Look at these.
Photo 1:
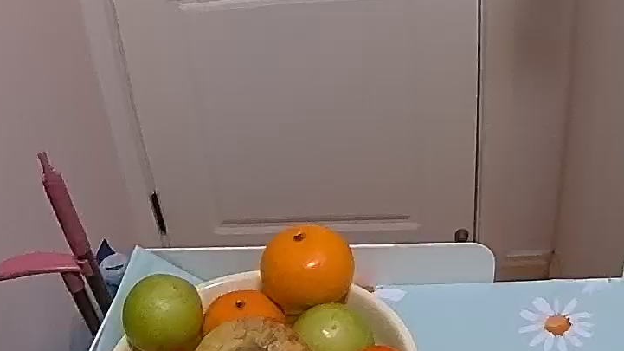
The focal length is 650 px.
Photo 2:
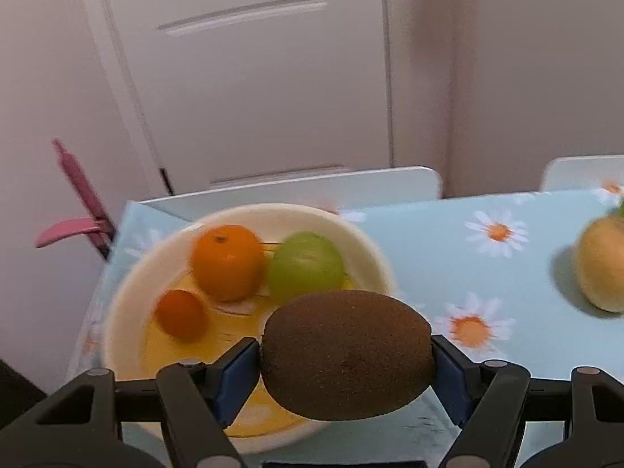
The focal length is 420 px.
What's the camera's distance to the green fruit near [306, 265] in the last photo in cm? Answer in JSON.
{"estimate_cm": 26}
